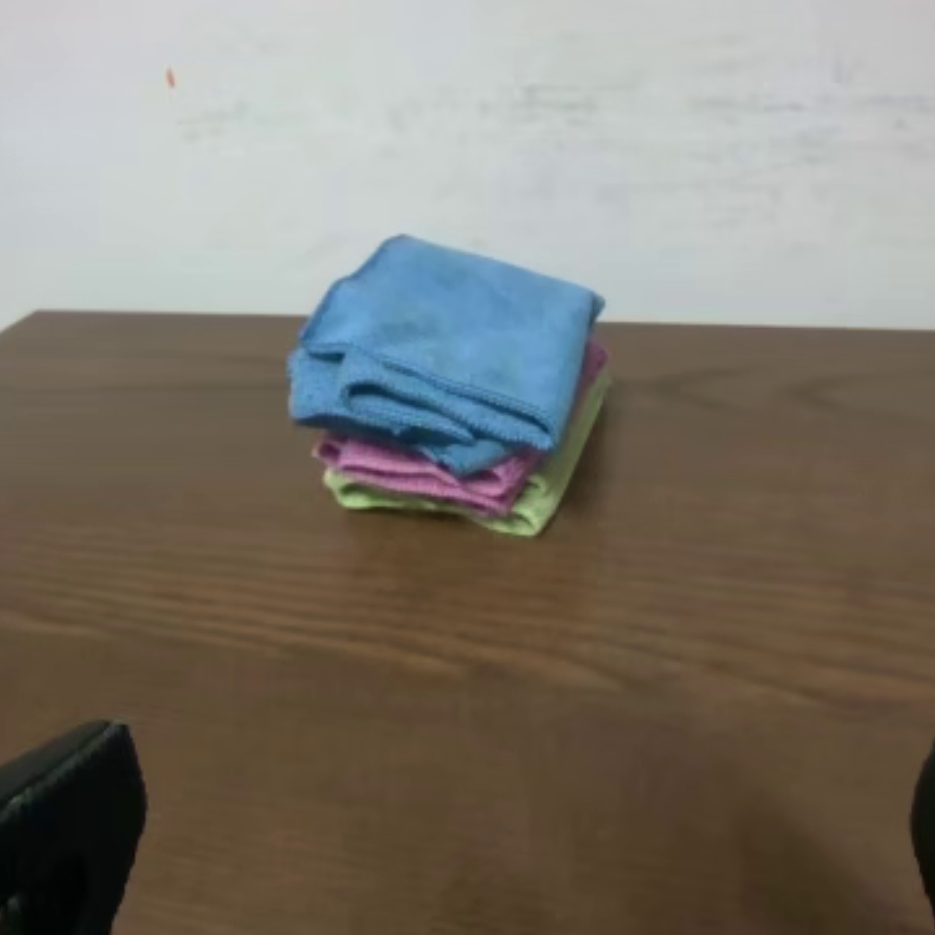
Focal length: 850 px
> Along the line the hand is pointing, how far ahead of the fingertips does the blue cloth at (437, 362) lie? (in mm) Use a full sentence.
Measured along the approach axis, the fingertips are short of the blue cloth at (437, 362) by 287 millimeters.
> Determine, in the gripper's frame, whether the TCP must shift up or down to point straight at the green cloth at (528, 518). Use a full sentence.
In the gripper's frame, pointing straight at the green cloth at (528, 518) requires the gripper to move down.
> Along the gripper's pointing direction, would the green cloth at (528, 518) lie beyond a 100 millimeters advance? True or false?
true
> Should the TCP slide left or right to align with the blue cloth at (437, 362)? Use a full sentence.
The blue cloth at (437, 362) is positioned to the gripper's left.
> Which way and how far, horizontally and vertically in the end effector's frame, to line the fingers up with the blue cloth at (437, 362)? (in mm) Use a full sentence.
Aligning the claw with the blue cloth at (437, 362) in gripper coordinates takes 37 millimeters left and 51 millimeters down.
